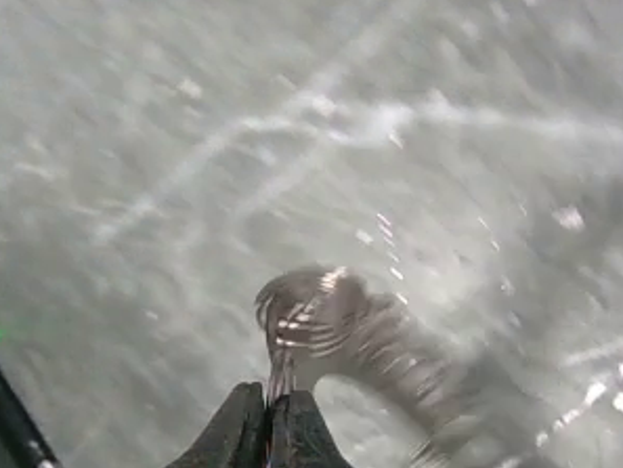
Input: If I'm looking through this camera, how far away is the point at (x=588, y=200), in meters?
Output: 0.251 meters
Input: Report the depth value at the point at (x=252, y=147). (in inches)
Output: 12.8 inches
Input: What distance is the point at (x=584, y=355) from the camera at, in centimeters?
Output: 25.5 centimeters
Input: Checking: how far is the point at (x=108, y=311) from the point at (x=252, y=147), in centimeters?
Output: 12.1 centimeters
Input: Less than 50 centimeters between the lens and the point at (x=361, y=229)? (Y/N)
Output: Y
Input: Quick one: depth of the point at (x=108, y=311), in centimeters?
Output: 39.0 centimeters
